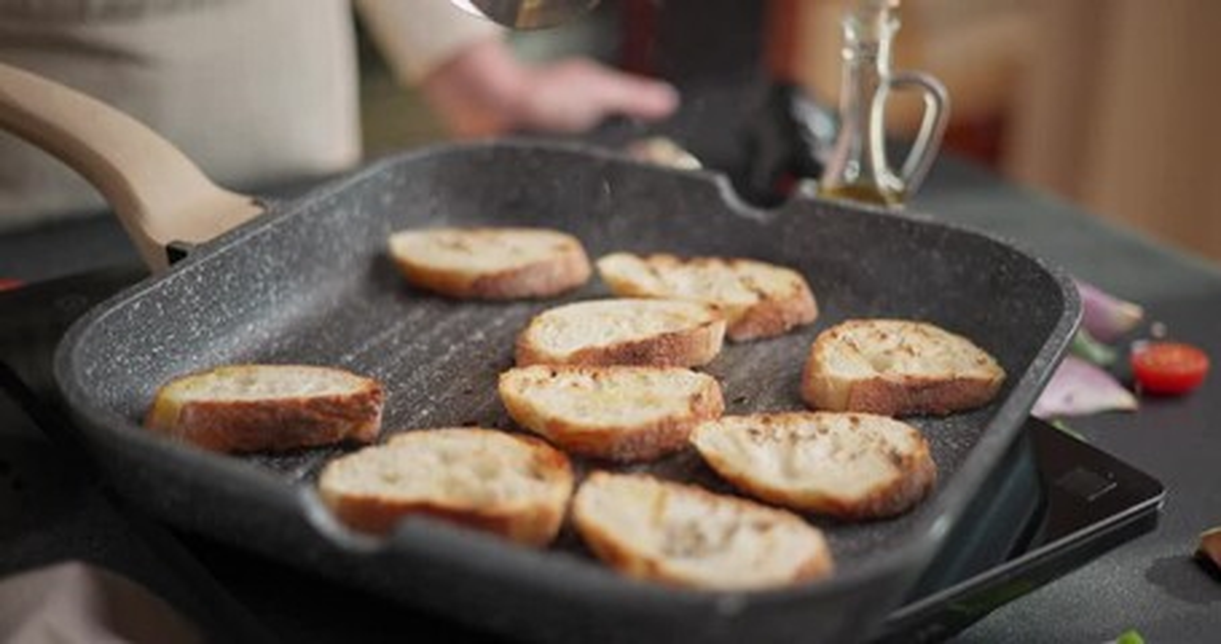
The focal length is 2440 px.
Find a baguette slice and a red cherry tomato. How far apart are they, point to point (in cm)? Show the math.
Baguette slice: at (454, 484), depth ~ 78.9 cm
Red cherry tomato: at (1168, 368), depth ~ 98.3 cm
Offset across the image ~ 27.7 cm
Depth offset = 98.3 - 78.9 = 19.4 cm
Distance = sqrt(offset across the image**2 + depth offset**2) = sqrt(27.7**2 + 19.4**2) = 33.8 cm
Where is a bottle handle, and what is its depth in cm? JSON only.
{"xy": [927, 124], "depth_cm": 108.7}
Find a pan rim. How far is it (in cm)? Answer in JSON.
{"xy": [602, 575], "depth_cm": 68.4}
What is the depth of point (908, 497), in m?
0.81
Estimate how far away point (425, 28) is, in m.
1.31
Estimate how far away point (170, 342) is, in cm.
88.6
